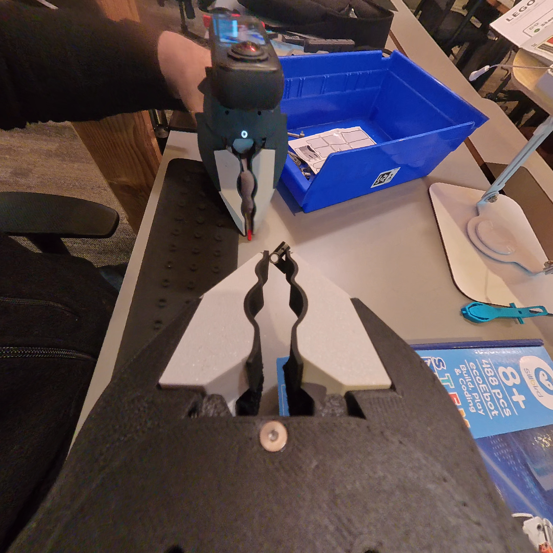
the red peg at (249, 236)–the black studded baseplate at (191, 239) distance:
71 millimeters
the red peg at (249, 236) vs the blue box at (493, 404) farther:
the red peg
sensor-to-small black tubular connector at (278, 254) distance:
144 millimeters
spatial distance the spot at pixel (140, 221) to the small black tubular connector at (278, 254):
882 millimeters
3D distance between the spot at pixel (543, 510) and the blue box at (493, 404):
59 millimeters
